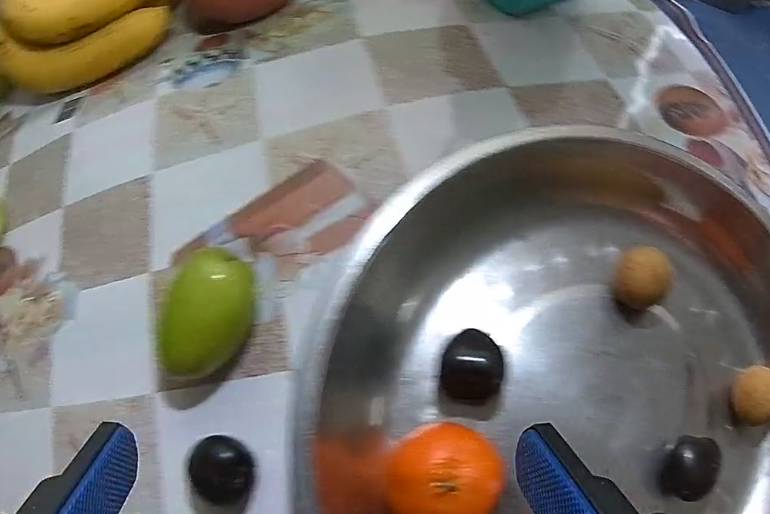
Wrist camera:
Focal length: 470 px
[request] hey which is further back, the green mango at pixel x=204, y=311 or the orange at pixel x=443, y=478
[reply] The green mango.
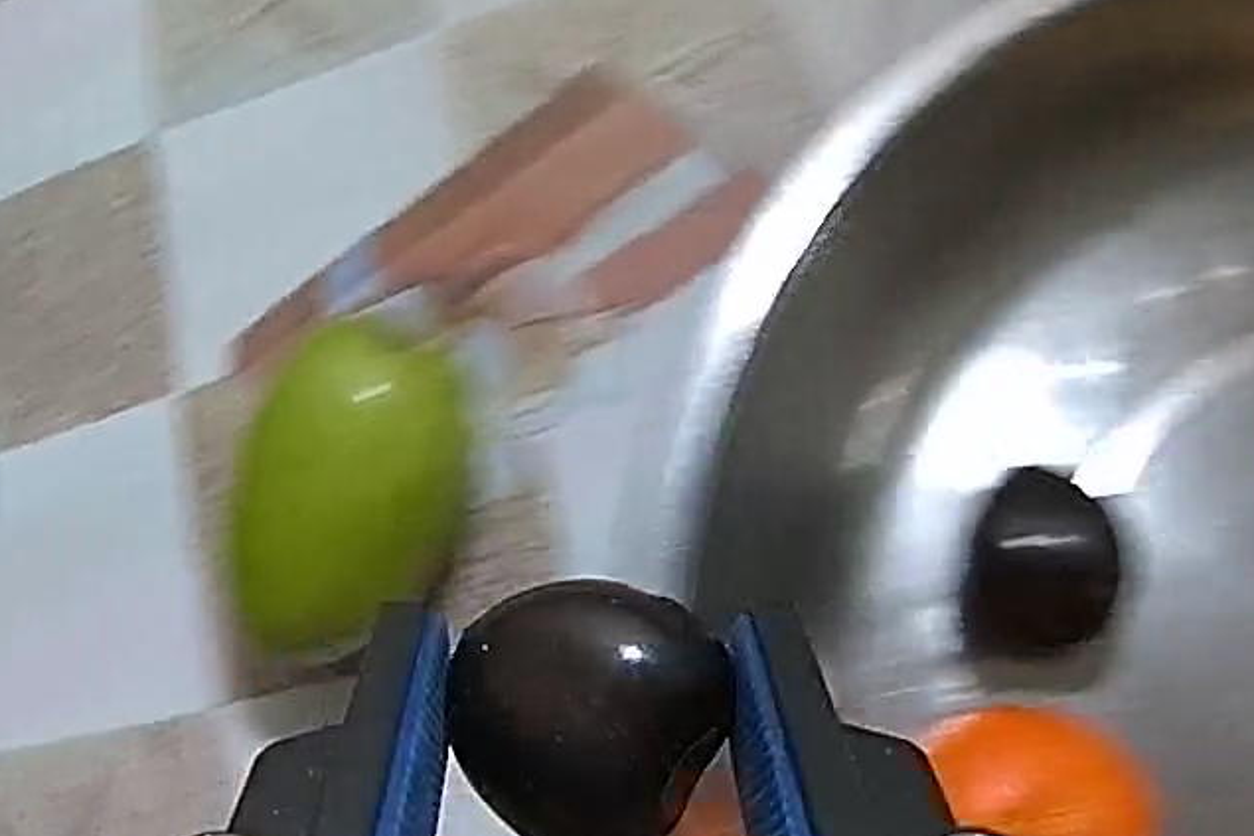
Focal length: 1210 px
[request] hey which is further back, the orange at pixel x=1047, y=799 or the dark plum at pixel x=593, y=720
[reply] The orange.
